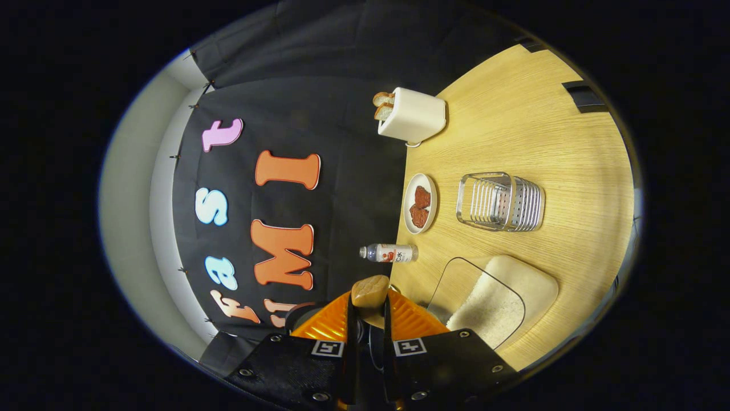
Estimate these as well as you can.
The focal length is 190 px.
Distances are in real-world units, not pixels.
point [291, 237] ↔ point [362, 260] distance	0.34 m.
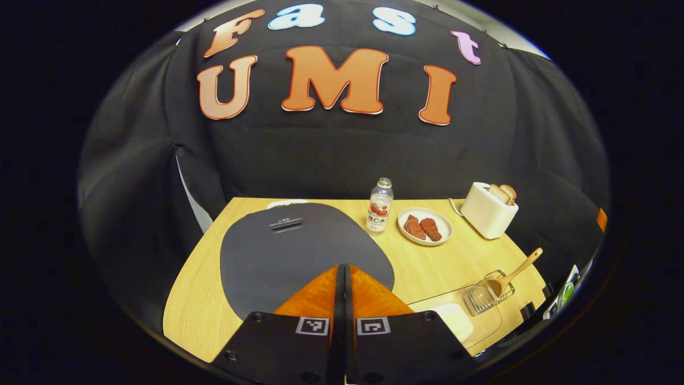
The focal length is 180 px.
point [378, 190] ↔ point [202, 195] distance	0.96 m.
